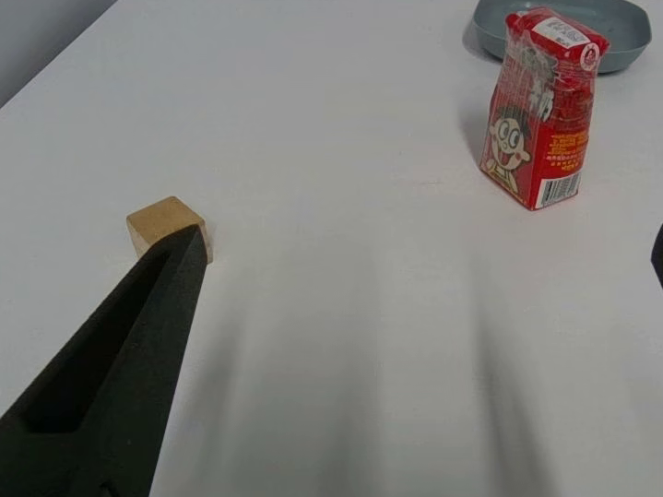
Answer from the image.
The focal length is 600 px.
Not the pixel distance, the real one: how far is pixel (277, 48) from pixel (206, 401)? around 13.2 inches
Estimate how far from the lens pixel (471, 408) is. around 8.5 inches
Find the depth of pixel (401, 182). around 13.1 inches
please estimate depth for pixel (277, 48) around 19.0 inches
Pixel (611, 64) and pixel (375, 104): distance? around 7.0 inches
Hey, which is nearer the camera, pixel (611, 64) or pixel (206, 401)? pixel (206, 401)
